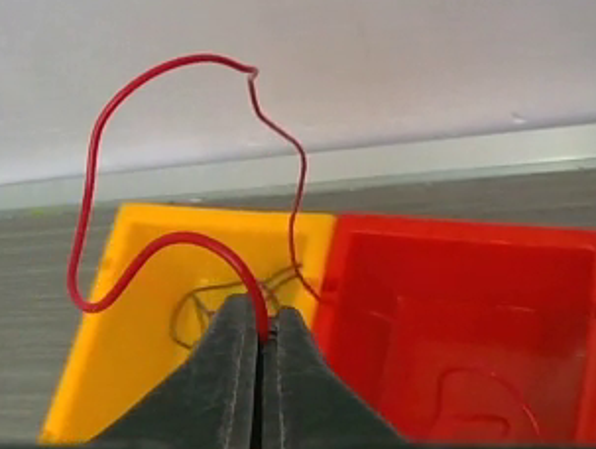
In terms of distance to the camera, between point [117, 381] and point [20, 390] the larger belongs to point [20, 390].
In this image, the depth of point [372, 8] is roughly 14.6 inches.
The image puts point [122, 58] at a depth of 16.7 inches.
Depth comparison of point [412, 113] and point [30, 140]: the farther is point [30, 140].
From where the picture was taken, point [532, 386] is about 14.2 inches away.
